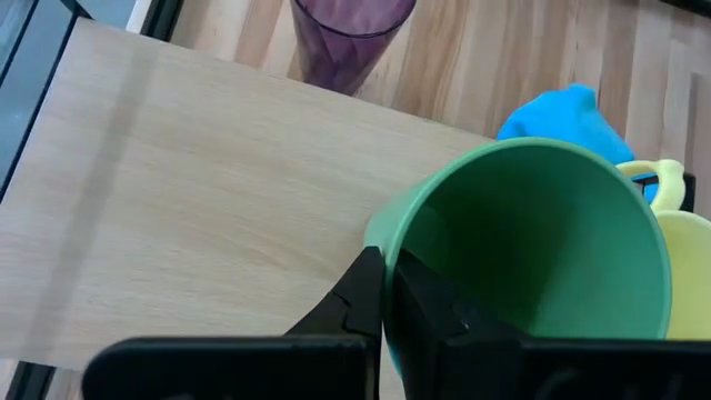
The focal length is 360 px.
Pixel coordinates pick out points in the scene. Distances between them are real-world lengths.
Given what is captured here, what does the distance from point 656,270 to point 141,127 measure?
9.69 inches

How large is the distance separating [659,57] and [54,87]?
629 mm

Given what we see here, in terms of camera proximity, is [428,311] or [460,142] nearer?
[428,311]

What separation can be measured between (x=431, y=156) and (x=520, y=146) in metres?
0.13

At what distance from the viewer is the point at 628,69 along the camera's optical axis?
449mm

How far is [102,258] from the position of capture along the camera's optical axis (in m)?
0.20

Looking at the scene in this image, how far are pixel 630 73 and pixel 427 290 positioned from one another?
52.9 cm

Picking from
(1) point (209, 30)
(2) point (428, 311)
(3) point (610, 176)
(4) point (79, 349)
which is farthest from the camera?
(1) point (209, 30)

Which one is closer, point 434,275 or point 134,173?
point 434,275

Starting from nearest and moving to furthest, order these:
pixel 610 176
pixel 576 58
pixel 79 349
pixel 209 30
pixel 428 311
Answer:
1. pixel 428 311
2. pixel 610 176
3. pixel 79 349
4. pixel 209 30
5. pixel 576 58

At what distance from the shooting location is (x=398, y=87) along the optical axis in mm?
395

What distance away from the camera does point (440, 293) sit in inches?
2.95

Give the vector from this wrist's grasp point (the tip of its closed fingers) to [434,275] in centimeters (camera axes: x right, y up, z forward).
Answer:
(0.8, 0.2, -2.4)

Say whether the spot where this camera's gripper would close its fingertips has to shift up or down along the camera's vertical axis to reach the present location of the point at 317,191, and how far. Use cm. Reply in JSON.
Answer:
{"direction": "up", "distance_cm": 2.7}

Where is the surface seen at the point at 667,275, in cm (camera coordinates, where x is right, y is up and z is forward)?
(9.0, -2.1, 10.3)

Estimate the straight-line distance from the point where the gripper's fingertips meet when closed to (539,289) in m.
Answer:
0.07

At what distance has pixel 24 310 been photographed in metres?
0.19

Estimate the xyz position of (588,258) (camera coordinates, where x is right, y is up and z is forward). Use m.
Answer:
(0.081, -0.019, 0.126)

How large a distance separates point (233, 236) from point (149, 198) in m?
0.05

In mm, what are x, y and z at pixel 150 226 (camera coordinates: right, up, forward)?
(-118, -13, 204)

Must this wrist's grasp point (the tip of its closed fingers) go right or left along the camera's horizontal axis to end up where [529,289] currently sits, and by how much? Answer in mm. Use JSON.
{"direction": "right", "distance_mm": 61}

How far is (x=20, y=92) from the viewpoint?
19.3 cm

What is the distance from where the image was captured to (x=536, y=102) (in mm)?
392

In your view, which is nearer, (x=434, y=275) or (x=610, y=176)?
(x=434, y=275)

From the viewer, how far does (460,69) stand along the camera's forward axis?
41.1 cm

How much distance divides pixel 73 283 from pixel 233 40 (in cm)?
27.8

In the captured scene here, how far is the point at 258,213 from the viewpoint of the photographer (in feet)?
0.71
